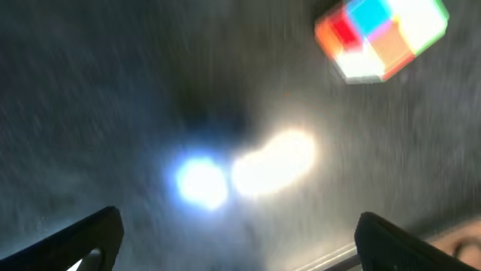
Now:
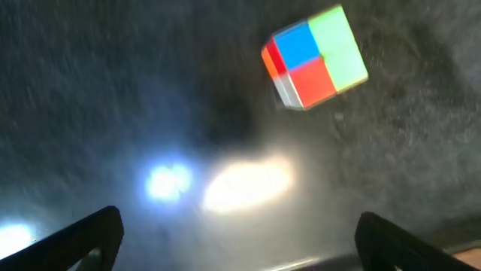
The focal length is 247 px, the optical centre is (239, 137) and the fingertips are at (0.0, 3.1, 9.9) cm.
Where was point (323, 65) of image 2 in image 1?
[397, 29]
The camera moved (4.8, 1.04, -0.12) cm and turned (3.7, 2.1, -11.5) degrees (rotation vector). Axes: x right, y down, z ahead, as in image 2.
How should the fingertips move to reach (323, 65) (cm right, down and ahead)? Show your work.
In image 1: (397, 29)
Lens distortion: small
With the camera's turn undone = (397, 29) rotated by (-3.7, -2.1, 11.5) degrees = (397, 81)
Shift in x = 397 - 323 = 74 px
Pixels from centre = 397 - 239 = 158 px
Depth = (focal length * move right - pixels from centre * move ahead) / shift = (247 * 4.8 - 158 * (-0.12)) / 74 = (1185.6 - (-18.96)) / 74 = 1204.56 / 74 = 16.3 cm
Right of the camera = (x - centre x) * depth / focal length = (323 - 239) * 16.3 / 247 = 5.5 cm
Down from the camera = (y - centre y) * depth / focal length = (65 - 137) * 16.3 / 247 = -4.8 cm
Offset = (right, down, depth) - fingertips = (5.5, -4.8, 16.3) - (0.0, 3.1, 9.9) = (5.5, -7.9, 6.4) cm
Is that point where the fingertips would close? no
